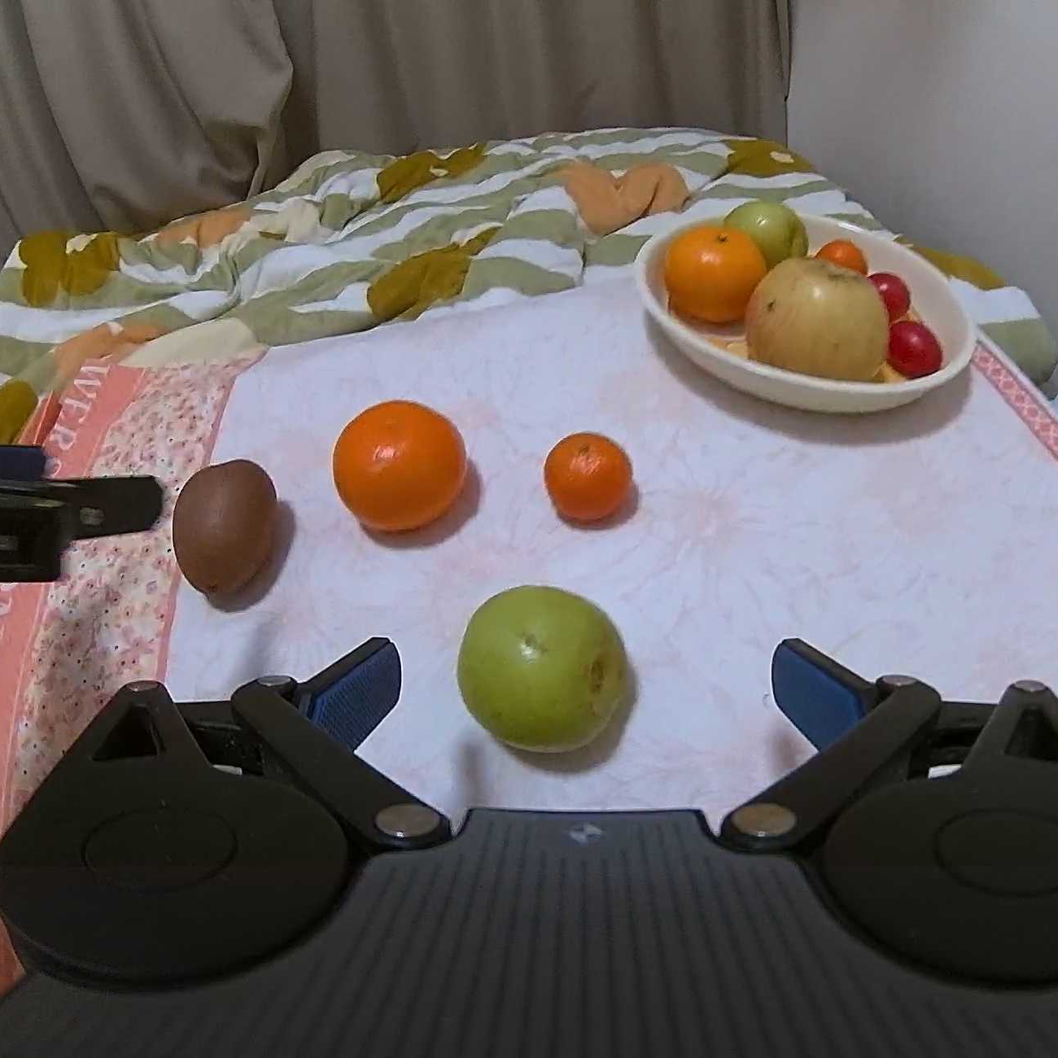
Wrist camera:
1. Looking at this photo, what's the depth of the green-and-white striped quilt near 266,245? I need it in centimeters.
80.7 centimeters
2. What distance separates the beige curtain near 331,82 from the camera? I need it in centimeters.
102.6 centimeters
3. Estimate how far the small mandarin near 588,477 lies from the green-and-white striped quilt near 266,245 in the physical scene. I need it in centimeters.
85.3 centimeters
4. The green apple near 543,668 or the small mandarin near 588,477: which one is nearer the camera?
The green apple
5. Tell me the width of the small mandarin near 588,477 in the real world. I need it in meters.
0.035 meters
